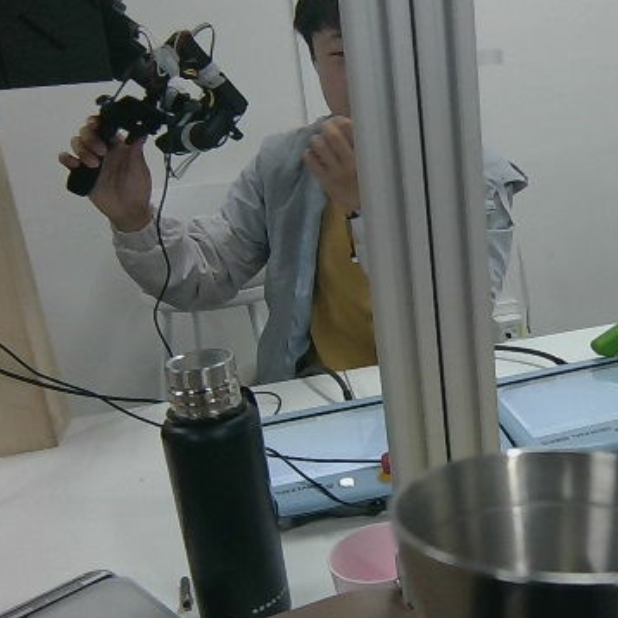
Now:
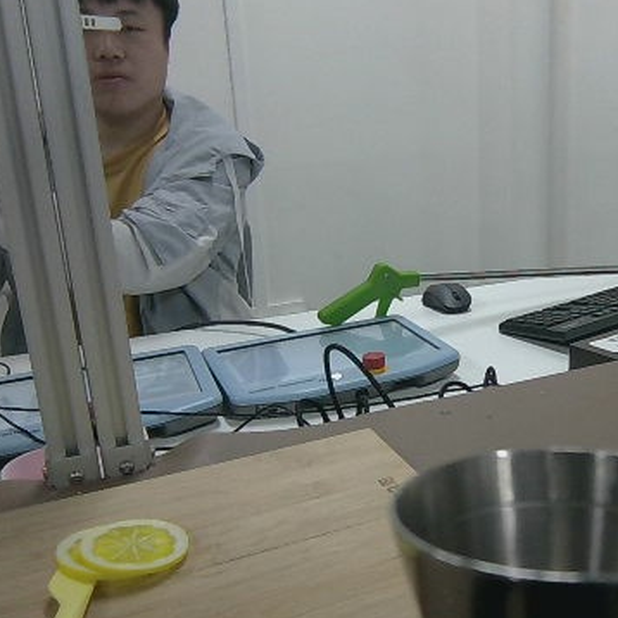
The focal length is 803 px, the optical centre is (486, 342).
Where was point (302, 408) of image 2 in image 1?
hidden
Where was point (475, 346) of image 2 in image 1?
out of view
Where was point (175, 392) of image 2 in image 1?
hidden
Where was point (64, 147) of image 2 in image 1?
[445, 215]
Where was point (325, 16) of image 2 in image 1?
[544, 6]
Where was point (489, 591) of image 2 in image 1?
on the gripper
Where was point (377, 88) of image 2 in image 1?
[595, 79]
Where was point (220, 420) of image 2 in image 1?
hidden
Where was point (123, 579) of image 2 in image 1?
out of view
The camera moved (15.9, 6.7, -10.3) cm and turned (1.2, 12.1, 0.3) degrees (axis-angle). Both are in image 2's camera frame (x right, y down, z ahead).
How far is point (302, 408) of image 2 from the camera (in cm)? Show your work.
Same point in image 1: hidden, so can't triangulate
Depth by eye ≈ 94.9 cm
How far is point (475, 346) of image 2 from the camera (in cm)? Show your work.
Same point in image 1: out of view, so can't triangulate
Depth by eye ≈ 118.7 cm
